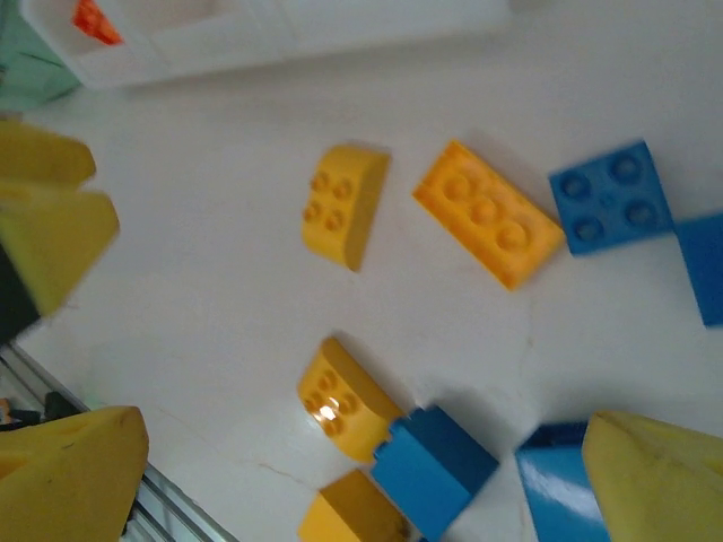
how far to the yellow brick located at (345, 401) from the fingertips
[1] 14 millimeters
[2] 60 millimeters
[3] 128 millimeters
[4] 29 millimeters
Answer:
[3] 128 millimeters
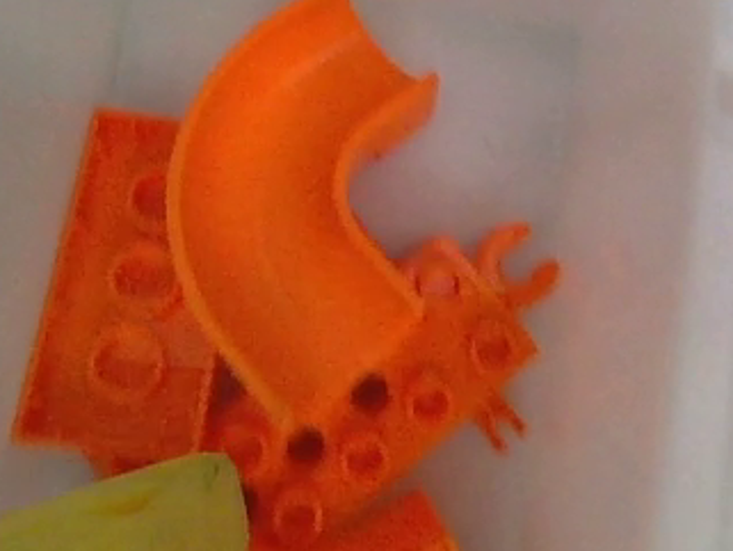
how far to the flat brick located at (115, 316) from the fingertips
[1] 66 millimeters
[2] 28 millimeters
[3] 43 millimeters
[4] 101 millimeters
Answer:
[4] 101 millimeters
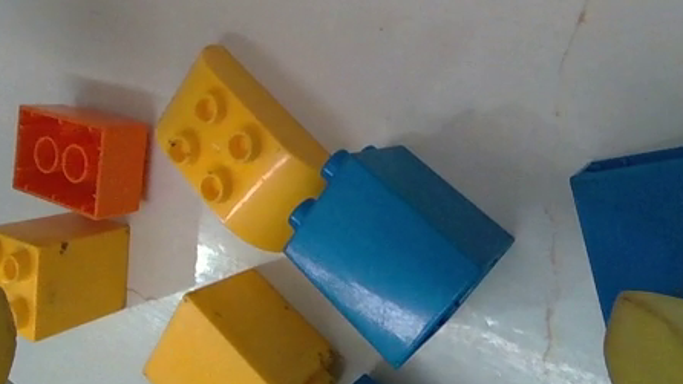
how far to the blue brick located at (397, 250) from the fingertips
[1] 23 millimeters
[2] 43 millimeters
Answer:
[2] 43 millimeters
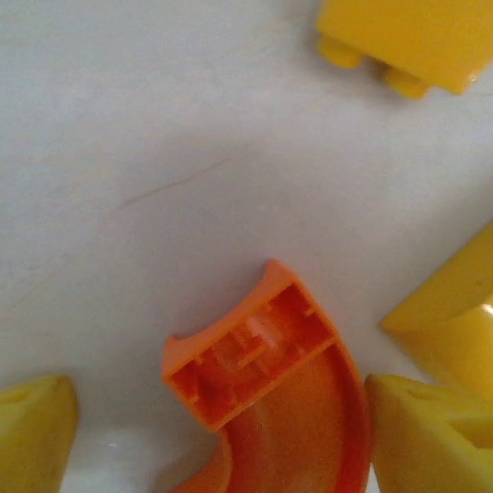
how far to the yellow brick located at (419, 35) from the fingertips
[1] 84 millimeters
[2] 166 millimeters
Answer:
[1] 84 millimeters
